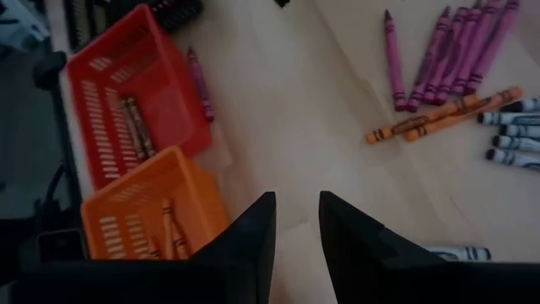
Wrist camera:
The grey-white crayon located at <509, 159> lies roughly 0.18 metres from the fingertips.
Viewed through the wrist-mounted camera, the red basket located at <132, 63> is displaced vertically from the gripper's boresight by 0.04 metres up.
The distance separating the magenta crayon located at <443, 22> from the fingertips is 0.21 metres.
The lateral move that lines the hand up with the brown-orange crayon stick located at <490, 104> is 0.15 metres right.
Looking through the wrist camera, the vertical separation between the gripper's forward line and the orange basket located at <122, 214> is 0.09 metres down.
